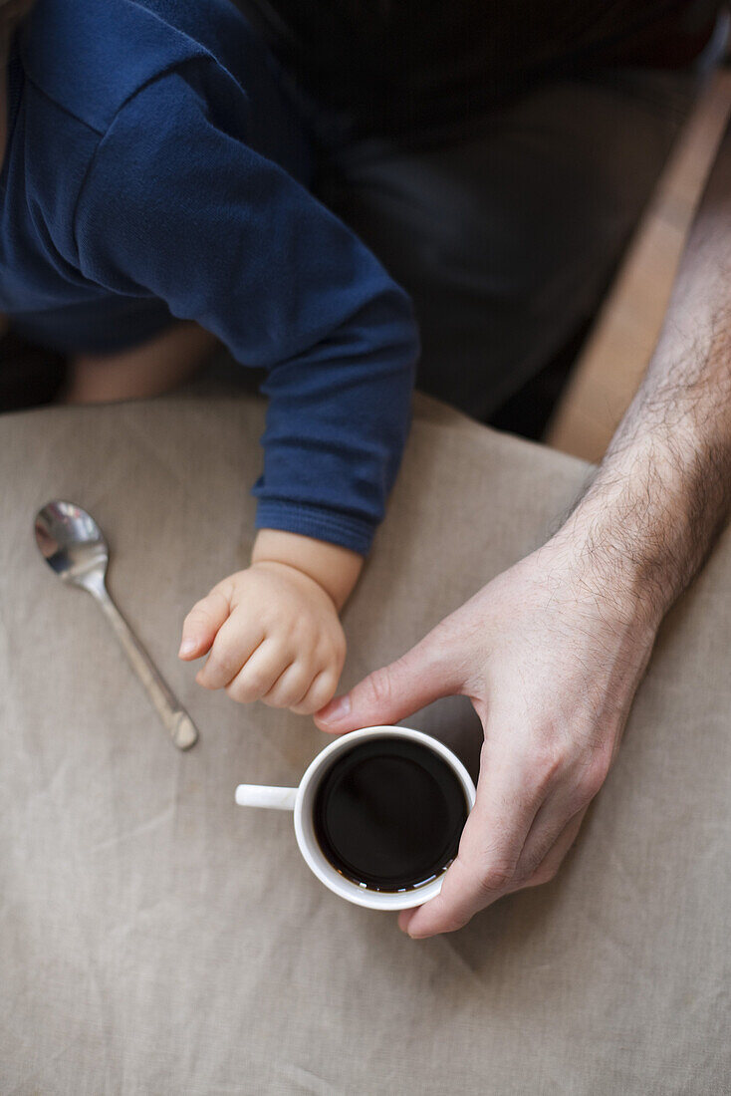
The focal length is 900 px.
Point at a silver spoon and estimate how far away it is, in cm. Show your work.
Position in the image: (88, 572)
Endpoints: (48, 502), (191, 745)
Size in pixels = √((191 - 48)² + (745 - 502)²) = 282 px
True size ≈ 13.7 cm
Depth = focal length · true size / size in pixels = 900 · 13.7 / 282 = 43.7 cm
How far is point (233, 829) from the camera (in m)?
0.409
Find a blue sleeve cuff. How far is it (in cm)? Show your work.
Position in the image: (317, 524)
Endpoints: (257, 510), (372, 537)
Size in pixels = √((372 - 257)² + (537 - 510)²) = 118 px
True size ≈ 5.7 cm
Depth = focal length · true size / size in pixels = 900 · 5.7 / 118 = 43.5 cm
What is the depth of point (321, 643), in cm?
40.7
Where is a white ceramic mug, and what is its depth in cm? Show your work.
Position in the image: (306, 823)
Endpoints: (240, 786), (470, 808)
Size in pixels = √((470 - 240)² + (808 - 786)²) = 231 px
True size ≈ 9.2 cm
Depth = focal length · true size / size in pixels = 900 · 9.2 / 231 = 35.8 cm
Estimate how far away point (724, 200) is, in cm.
49.1
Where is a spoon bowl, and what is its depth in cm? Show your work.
Position in the image: (72, 543)
Endpoints: (46, 503), (102, 581)
Size in pixels = √((102 - 46)² + (581 - 503)²) = 96 px
True size ≈ 4.7 cm
Depth = focal length · true size / size in pixels = 900 · 4.7 / 96 = 44.1 cm
